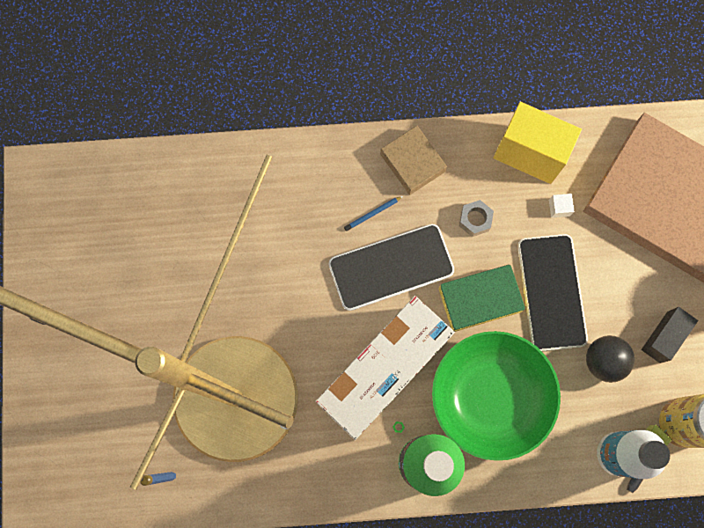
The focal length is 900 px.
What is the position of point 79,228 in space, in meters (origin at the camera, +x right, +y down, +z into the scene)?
(-0.346, -0.045, 1.149)

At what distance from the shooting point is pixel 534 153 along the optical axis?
1092mm

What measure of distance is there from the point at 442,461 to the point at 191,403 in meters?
0.333

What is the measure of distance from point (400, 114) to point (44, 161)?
1.107m

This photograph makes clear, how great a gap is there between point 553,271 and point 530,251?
39 millimetres

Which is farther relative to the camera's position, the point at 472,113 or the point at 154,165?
the point at 472,113

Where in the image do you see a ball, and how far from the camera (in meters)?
(610, 358), 1.061 meters

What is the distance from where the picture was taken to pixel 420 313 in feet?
3.393

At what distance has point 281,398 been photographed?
1093 mm

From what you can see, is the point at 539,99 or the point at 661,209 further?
the point at 539,99

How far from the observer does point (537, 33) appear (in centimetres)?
216.5

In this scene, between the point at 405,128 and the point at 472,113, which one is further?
the point at 472,113

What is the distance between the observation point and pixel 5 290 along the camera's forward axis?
721mm

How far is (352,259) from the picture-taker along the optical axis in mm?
1133

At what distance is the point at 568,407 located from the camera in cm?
110.5

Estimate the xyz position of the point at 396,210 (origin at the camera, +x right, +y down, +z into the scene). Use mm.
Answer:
(57, -68, 1154)

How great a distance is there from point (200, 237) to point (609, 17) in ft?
4.674

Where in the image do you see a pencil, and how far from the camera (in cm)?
(157,478), 79.4 cm

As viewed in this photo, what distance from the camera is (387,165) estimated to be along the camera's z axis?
3.827 ft
